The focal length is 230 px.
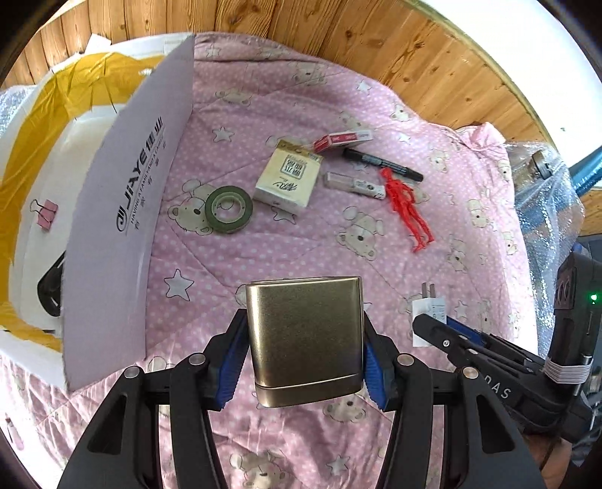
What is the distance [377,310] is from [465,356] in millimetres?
131

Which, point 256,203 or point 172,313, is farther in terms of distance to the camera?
point 256,203

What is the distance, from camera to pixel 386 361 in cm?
7.7

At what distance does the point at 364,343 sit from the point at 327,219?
172 mm

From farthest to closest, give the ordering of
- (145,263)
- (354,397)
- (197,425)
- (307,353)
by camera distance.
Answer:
(354,397) > (145,263) > (307,353) > (197,425)

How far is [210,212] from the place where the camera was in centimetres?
20.9

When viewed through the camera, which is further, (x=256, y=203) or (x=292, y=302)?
(x=256, y=203)

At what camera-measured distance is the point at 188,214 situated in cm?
20.9

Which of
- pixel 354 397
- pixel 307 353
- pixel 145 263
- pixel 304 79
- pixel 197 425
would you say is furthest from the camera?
pixel 304 79

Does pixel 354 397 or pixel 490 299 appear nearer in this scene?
pixel 354 397

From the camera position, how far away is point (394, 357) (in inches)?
3.10

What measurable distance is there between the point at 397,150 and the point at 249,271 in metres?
0.288

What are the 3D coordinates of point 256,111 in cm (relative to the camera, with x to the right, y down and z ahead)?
(-6.0, -19.2, 26.3)

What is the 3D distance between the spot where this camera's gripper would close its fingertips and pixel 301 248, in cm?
10.8

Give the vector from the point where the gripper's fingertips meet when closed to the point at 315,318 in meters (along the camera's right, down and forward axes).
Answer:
(0.006, -0.009, -0.040)

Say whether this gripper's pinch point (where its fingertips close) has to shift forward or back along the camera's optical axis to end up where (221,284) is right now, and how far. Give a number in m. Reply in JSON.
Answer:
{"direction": "forward", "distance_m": 0.070}

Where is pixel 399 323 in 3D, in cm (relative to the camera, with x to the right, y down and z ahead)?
(11.2, 7.9, 23.8)

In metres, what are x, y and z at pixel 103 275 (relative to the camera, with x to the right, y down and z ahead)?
(-0.121, 0.013, 0.103)

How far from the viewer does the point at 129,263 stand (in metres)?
0.142

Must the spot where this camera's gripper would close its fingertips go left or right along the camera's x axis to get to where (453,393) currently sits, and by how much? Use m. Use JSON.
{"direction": "right", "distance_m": 0.056}

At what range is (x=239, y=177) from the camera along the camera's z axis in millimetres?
234

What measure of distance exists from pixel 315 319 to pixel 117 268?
0.137 m

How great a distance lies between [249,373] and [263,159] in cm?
22.4

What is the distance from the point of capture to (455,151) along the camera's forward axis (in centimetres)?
37.2

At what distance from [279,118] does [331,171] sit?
0.339ft

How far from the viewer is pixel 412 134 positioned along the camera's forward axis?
334 mm

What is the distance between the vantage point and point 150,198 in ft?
0.565
